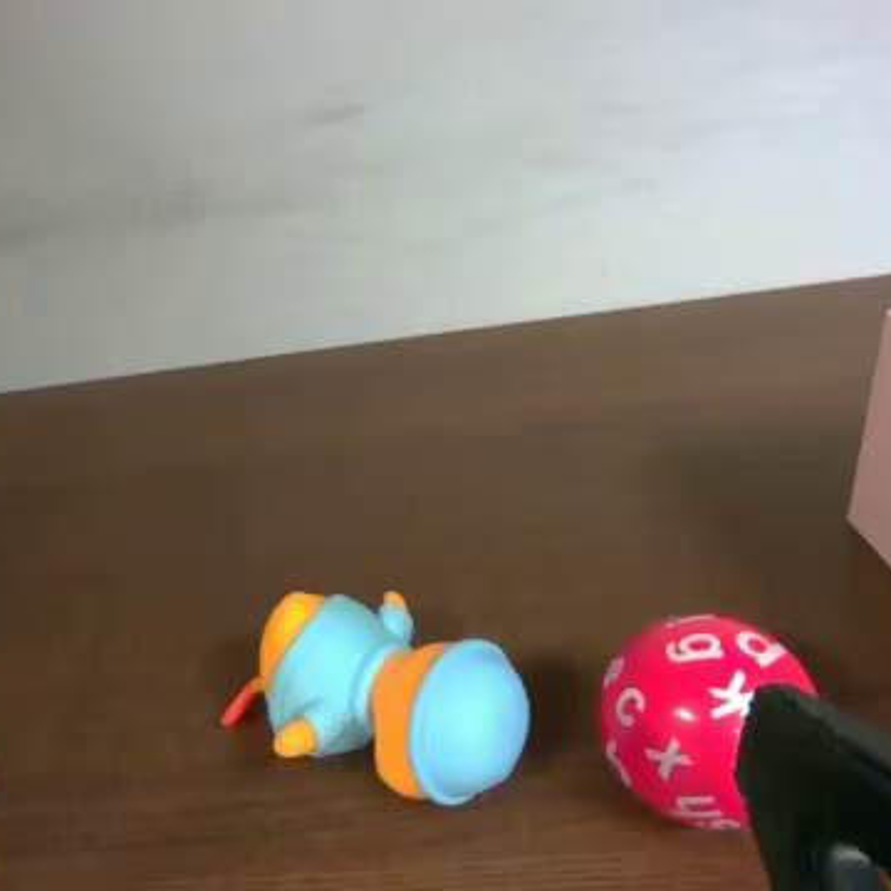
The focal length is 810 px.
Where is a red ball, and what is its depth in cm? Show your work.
Pixel: (691, 669)
Opposite edges: (647, 801), (741, 621)
Span in the image = sqrt((741 - 647)^2 + (801 - 621)^2) = 203 px
True span ≈ 6.2 cm
Distance = focal length * true span / span in the image = 810 * 6.2 / 203 = 24.7 cm
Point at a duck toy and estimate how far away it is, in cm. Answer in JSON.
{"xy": [431, 701], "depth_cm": 25.5}
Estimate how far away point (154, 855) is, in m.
0.275
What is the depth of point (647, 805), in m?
0.263
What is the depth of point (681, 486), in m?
0.409
